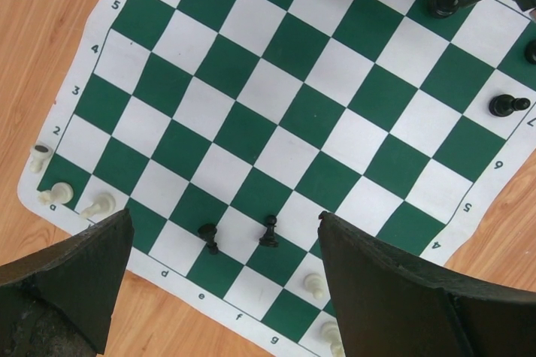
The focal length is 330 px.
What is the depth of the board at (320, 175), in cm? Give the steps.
Actual span ≈ 38.8 cm
Edge pixels: (22, 175), (512, 175)
Apparent span = 512 - 22 = 490 px
Distance from the camera = focal length × actual span / apparent span = 330 × 38.8 / 490 = 26.1 cm
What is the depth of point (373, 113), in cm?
24.0
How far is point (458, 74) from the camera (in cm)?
23.0
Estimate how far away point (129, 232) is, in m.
0.145
